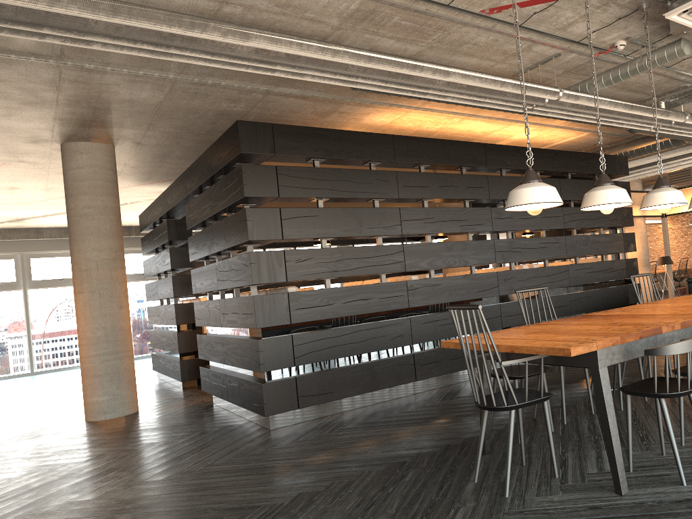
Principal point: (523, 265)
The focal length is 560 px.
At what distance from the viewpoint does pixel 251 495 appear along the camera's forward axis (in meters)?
3.39

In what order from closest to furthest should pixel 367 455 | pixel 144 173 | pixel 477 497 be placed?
1. pixel 477 497
2. pixel 367 455
3. pixel 144 173

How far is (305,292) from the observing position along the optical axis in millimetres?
5195

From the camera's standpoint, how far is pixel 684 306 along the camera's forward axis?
4276 mm

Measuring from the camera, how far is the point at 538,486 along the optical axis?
10.1 ft

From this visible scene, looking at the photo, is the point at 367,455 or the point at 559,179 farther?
the point at 559,179

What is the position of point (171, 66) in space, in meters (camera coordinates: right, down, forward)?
(-2.84, -1.60, 4.52)

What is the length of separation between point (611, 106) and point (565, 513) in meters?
4.04

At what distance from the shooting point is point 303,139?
528cm

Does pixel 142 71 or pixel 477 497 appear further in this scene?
pixel 142 71

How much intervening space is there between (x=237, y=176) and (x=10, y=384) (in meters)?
9.55

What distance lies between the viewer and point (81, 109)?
5.26 m

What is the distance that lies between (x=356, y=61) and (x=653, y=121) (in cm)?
365

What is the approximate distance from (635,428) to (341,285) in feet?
44.6

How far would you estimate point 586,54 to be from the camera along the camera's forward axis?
516cm

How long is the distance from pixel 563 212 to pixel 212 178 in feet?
13.5

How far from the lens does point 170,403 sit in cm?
687

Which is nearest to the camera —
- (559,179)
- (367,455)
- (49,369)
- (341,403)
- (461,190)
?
(367,455)

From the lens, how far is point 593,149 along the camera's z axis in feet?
31.2

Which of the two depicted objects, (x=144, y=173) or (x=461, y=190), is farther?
(x=144, y=173)

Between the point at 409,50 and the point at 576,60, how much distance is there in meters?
1.58

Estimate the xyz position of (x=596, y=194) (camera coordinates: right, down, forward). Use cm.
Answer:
(47, -46, 369)

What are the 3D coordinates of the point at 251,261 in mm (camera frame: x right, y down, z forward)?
(-2387, -29, 4911)
